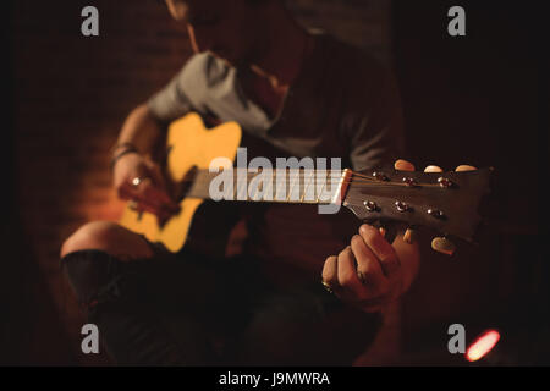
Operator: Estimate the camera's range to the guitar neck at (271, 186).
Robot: 3.8 feet
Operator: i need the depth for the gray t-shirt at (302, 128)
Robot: 4.5 feet
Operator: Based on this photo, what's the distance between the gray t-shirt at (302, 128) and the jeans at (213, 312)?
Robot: 1.6 feet
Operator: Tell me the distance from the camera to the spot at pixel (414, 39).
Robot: 6.1 feet
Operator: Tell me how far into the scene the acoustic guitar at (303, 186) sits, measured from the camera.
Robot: 3.6 feet
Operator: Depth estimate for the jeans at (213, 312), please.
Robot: 4.3 feet
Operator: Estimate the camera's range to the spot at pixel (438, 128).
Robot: 6.1 feet
